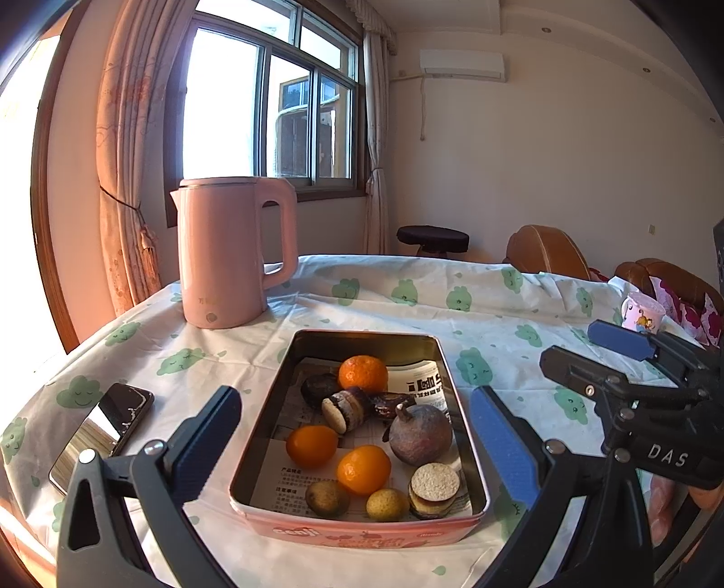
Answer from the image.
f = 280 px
8 centimetres: is the spot at (x=262, y=470) farther than that from the camera?
Yes

Which of the spot at (x=331, y=102) or the fruit tin located at (x=254, y=434) is the shorter distance from the camera?
The fruit tin located at (x=254, y=434)

How far away from the viewer does the spot at (x=436, y=131) sit in cm? Roughly is fine. Write numbers in words.
Two hundred eight centimetres

Are the camera and the spot at (x=361, y=253) separated by more than 300 centimetres?
No

How far is the fruit tin located at (x=254, y=434) to the spot at (x=436, y=131) in cm? Roughly is fine. Write numbers in words.
Two hundred seventy centimetres

The spot at (x=484, y=142): less than 78 centimetres from camera?
No

